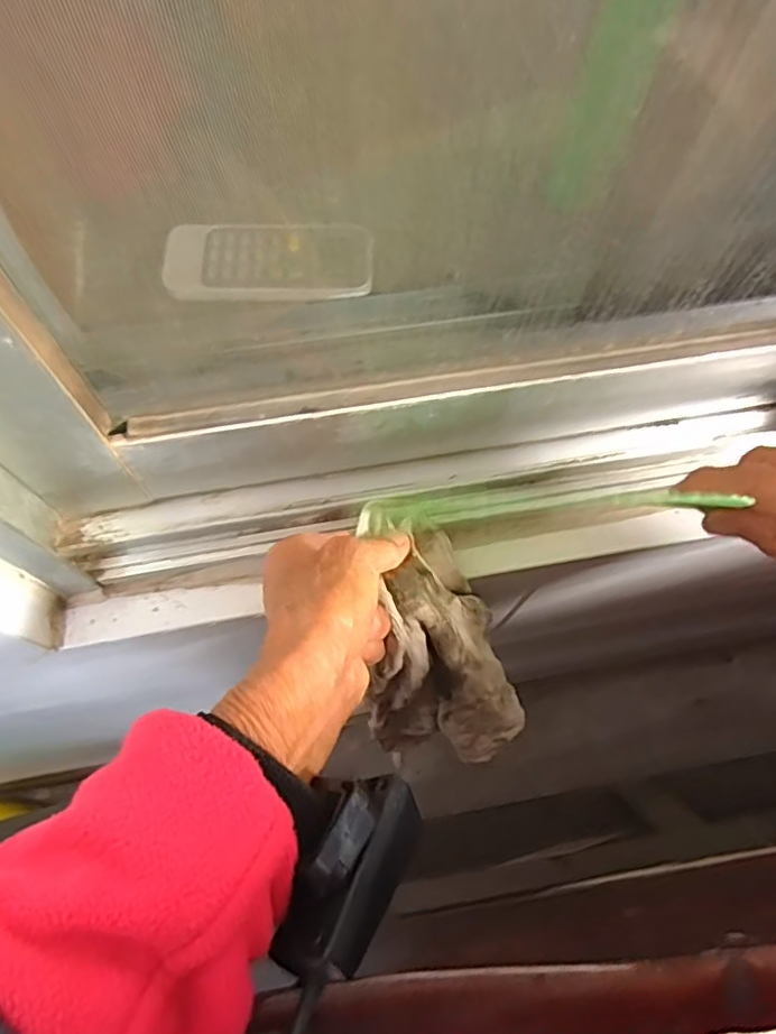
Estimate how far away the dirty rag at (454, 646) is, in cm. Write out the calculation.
Edge pixels: (413, 537), (493, 758)
True size parallel to the image plane ~ 14.2 cm
Apparent size = sqrt((493 - 413)**2 + (758 - 537)**2) = 235 px
Focal length ~ 640 px
Depth = focal length * true size / apparent size = 640 * 14.2 / 235 = 38.7 cm
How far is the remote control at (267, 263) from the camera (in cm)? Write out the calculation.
Edge pixels: (162, 263), (373, 263)
True size parallel to the image plane ~ 14.0 cm
Apparent size = 373 - 162 = 211 px
Depth = focal length * true size / apparent size = 640 * 14.0 / 211 = 42.5 cm
